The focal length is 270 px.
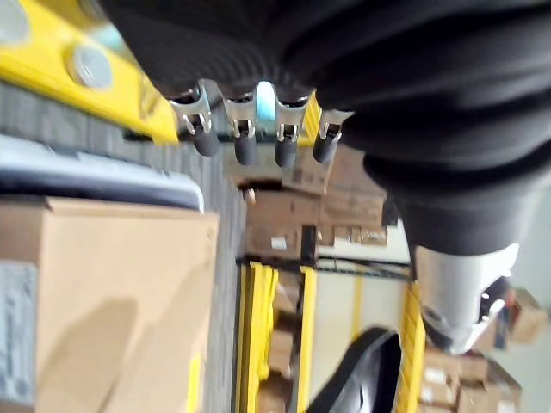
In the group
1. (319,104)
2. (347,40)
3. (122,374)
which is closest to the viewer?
(347,40)

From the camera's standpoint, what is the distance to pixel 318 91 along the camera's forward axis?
0.07 m

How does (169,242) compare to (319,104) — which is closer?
(319,104)

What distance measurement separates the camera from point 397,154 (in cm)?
6.1

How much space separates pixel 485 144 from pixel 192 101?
4.34 inches

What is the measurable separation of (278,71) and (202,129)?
3.41 inches

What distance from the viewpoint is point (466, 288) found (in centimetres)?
7.2

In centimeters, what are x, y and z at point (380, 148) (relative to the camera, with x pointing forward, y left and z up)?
(6.3, -2.3, 1.7)

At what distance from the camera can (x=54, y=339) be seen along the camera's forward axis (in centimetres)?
23.9

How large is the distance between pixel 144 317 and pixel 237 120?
30.1cm

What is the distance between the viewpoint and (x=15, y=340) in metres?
0.23

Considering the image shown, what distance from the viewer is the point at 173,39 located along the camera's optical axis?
0.07 metres

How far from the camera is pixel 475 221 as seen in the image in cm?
6.0

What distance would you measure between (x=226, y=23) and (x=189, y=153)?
4.083 ft

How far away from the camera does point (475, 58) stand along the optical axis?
0.142 feet

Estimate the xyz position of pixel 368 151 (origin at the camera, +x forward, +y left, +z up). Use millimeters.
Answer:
(68, -22, 18)

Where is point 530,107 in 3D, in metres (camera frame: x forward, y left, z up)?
(0.046, -0.043, 0.020)

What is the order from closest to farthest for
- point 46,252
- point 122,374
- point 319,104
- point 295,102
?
point 319,104, point 295,102, point 46,252, point 122,374

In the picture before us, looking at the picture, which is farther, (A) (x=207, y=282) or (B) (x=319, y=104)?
(A) (x=207, y=282)

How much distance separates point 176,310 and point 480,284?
0.42 m

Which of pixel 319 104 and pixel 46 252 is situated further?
pixel 46 252

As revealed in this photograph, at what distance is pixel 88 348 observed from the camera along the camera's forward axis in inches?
10.70
